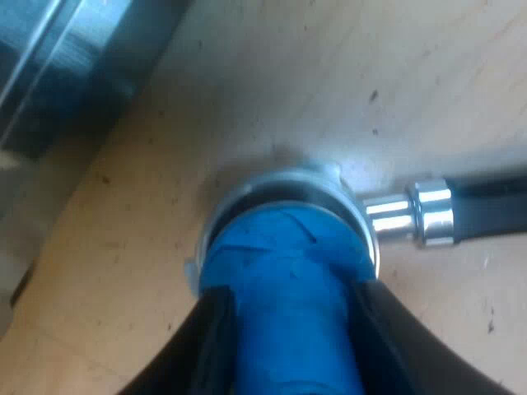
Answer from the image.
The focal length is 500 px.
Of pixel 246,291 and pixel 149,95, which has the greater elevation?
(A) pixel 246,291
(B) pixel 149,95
A
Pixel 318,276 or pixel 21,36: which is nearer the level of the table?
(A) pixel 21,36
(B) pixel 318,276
A
